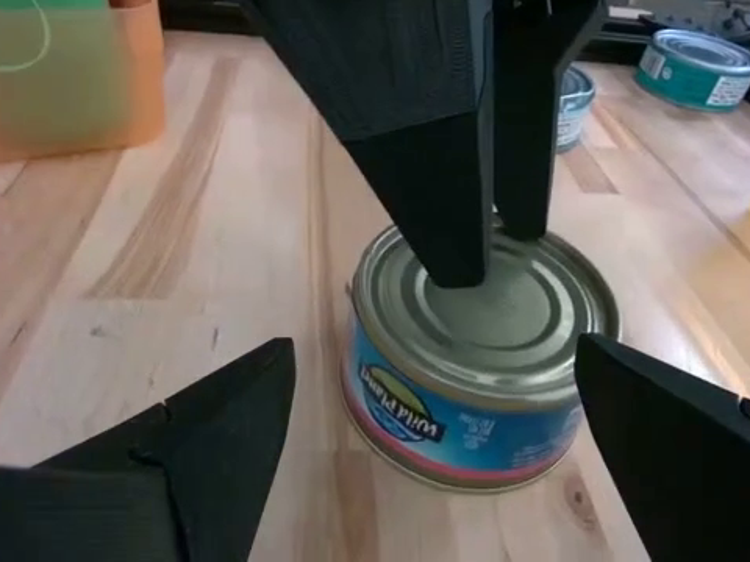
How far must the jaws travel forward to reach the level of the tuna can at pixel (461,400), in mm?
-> 9 mm.
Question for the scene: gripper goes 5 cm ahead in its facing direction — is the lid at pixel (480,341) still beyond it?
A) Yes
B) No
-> B
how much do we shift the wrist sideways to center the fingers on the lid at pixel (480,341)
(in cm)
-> 1.1 cm to the right.
